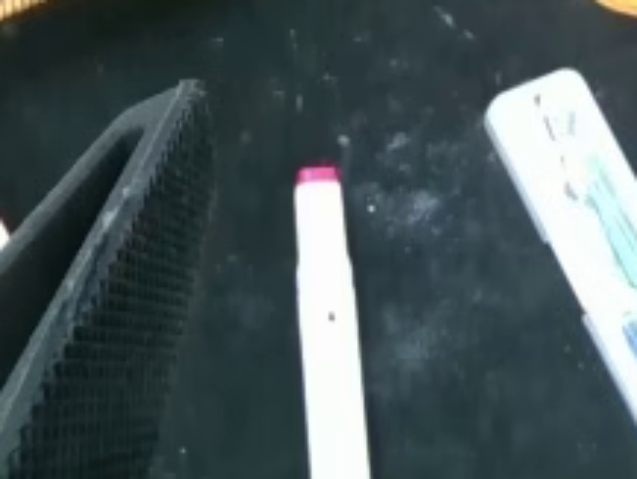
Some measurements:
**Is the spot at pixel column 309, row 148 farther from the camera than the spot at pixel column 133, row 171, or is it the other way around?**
spot at pixel column 309, row 148

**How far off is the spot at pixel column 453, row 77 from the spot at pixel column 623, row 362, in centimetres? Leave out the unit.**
10.9

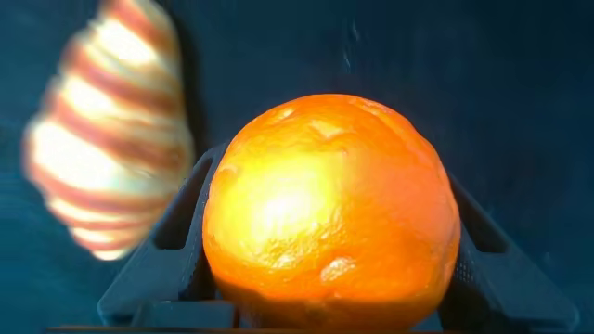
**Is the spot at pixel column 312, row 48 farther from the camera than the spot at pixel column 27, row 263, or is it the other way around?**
spot at pixel column 27, row 263

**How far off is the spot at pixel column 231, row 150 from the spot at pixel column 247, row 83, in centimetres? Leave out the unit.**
9.2

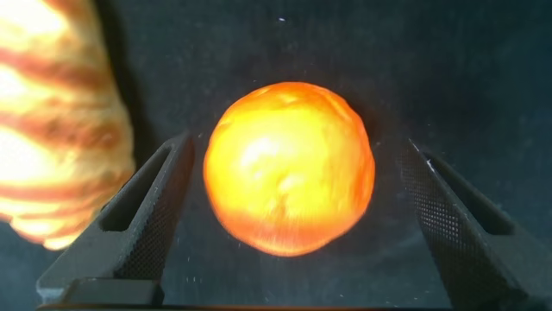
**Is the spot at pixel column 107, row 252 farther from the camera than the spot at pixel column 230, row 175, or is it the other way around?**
spot at pixel column 230, row 175

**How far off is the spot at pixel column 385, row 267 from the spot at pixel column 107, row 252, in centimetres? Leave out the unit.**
17.9

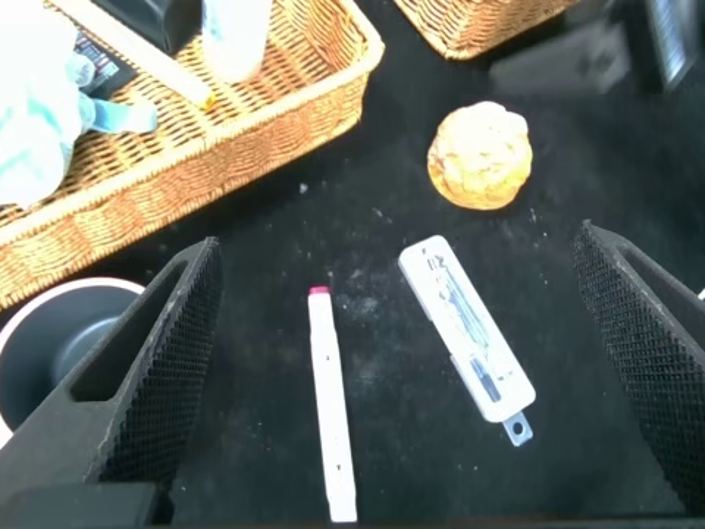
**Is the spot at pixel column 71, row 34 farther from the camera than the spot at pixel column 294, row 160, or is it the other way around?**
spot at pixel column 294, row 160

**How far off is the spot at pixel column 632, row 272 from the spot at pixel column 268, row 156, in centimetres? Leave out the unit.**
25.8

